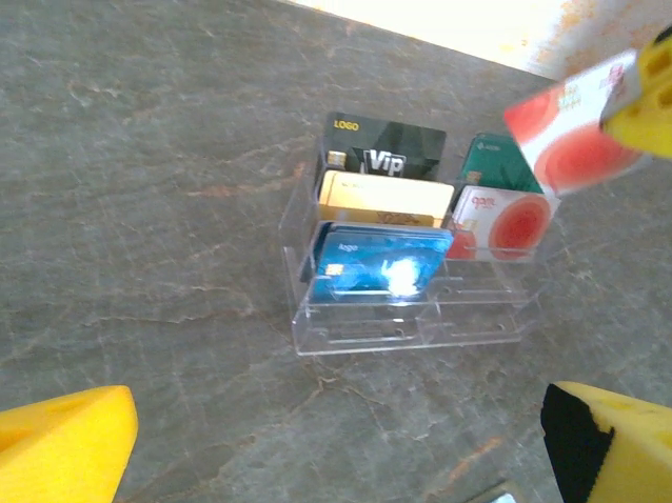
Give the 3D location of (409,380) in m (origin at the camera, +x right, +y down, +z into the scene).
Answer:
(0.052, 0.091, 0.292)

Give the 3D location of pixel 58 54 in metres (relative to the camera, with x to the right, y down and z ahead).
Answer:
(-0.228, -0.162, 0.335)

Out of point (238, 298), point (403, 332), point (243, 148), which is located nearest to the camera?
point (238, 298)

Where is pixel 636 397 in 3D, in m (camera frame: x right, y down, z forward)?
(0.263, 0.128, 0.362)

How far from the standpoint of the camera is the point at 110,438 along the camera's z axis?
86 millimetres

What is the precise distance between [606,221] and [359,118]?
1.319 feet

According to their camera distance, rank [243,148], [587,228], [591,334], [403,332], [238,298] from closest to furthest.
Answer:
[238,298]
[403,332]
[243,148]
[591,334]
[587,228]

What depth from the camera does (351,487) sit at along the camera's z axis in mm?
241

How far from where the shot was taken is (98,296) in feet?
0.811

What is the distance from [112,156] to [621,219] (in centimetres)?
56.4

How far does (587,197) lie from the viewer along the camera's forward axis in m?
0.513

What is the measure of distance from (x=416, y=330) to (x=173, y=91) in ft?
0.950

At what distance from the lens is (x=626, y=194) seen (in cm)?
55.3

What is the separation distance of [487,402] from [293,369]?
14.9cm

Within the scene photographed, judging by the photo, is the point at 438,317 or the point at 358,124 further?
the point at 438,317

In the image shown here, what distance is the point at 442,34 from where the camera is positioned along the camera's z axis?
0.586m

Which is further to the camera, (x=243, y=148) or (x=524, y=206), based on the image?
(x=243, y=148)

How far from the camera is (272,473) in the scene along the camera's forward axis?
230 mm

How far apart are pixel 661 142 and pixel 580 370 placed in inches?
9.30

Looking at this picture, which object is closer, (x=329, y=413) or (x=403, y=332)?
(x=329, y=413)

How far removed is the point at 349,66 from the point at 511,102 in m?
0.250

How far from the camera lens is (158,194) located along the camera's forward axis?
0.981 ft

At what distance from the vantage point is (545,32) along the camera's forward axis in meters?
0.608
